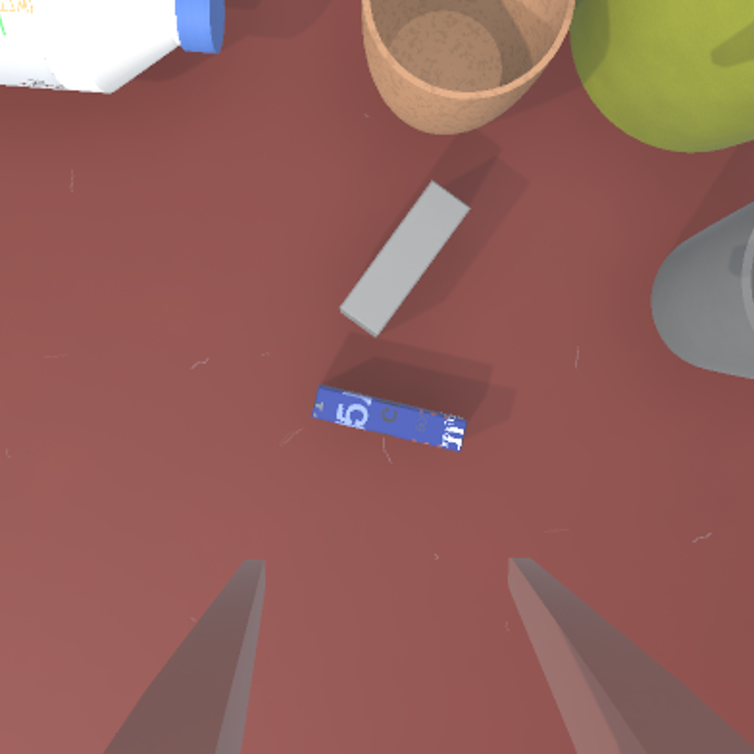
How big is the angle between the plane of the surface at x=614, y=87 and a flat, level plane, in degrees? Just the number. 84
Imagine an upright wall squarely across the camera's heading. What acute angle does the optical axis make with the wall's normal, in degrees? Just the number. 87
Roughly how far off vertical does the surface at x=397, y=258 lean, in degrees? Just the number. 90
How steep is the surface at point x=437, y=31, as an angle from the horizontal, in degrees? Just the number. 0
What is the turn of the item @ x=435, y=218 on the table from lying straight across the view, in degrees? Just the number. 54
